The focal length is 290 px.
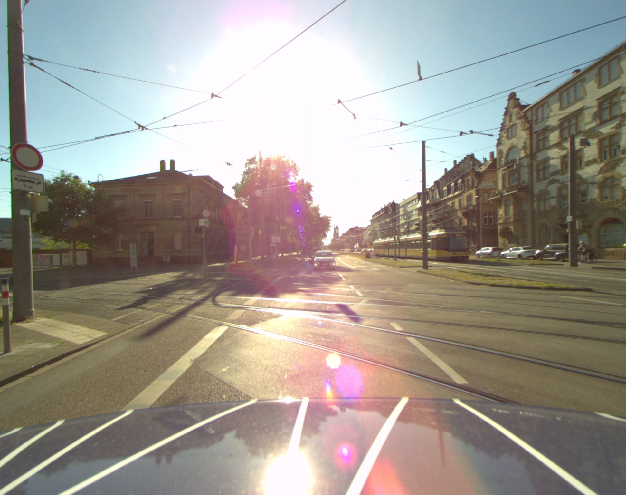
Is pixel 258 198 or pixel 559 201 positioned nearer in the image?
pixel 559 201

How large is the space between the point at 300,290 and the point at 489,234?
1891 inches

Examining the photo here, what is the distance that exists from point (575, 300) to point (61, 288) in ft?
63.6

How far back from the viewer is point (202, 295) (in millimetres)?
10607

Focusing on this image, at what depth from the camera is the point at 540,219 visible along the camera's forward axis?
3561 centimetres

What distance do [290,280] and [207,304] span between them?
6762 millimetres

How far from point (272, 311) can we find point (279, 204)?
3769 centimetres

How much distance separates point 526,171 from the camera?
37659 millimetres

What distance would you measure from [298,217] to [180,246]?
61.3 feet

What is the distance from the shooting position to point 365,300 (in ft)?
28.4

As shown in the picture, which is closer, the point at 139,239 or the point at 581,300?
the point at 581,300

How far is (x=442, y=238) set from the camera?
28.9 metres

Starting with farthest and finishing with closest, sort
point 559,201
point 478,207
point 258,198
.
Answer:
point 478,207
point 258,198
point 559,201

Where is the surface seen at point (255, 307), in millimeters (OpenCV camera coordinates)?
(-1619, 1685, 8103)

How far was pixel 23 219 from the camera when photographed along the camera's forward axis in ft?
84.5

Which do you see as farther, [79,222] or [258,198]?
[258,198]

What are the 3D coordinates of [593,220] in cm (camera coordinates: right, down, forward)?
(2691, -259, 2888)

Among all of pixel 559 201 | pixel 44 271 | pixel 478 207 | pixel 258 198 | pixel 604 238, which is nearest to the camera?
pixel 44 271

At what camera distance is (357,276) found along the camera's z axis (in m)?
16.2

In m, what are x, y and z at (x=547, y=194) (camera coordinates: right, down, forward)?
(27.17, -6.10, 34.85)

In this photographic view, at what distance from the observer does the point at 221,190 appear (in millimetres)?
43421

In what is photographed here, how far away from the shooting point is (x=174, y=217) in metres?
34.6

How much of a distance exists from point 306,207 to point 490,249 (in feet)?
95.9
